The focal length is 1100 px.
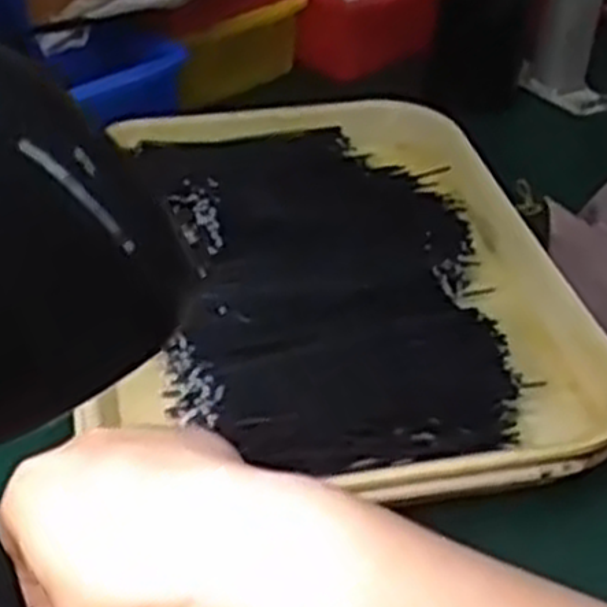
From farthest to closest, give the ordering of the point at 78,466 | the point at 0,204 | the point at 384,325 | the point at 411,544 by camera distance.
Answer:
the point at 384,325
the point at 78,466
the point at 411,544
the point at 0,204

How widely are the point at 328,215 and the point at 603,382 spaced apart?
6.41 inches

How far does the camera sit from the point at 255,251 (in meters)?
0.53

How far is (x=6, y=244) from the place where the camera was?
7.98 inches

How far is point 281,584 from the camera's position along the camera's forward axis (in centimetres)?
29.0

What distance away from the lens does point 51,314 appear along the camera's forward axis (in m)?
0.20

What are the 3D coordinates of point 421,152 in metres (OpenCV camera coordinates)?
(0.068, -0.087, 0.633)

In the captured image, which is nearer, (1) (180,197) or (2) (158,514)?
(2) (158,514)

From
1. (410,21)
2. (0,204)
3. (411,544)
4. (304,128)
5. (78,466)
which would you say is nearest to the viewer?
(0,204)

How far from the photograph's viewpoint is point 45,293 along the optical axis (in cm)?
20.4

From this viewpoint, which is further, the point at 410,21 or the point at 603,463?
the point at 410,21

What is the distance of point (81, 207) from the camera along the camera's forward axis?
0.20 m

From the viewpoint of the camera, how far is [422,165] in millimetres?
629

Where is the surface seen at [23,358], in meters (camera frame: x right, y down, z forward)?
(-0.051, 0.010, 0.203)

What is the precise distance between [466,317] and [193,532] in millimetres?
218

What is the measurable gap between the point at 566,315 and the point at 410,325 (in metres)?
0.08

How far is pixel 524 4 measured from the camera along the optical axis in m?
0.75

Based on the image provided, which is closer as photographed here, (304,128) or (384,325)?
(384,325)

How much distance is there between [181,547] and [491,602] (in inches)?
3.28

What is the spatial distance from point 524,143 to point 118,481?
1.735 ft

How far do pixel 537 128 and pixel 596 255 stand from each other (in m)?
0.23

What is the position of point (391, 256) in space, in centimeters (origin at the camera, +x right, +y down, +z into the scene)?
(4.2, -2.2, 52.6)

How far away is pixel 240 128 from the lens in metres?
0.66
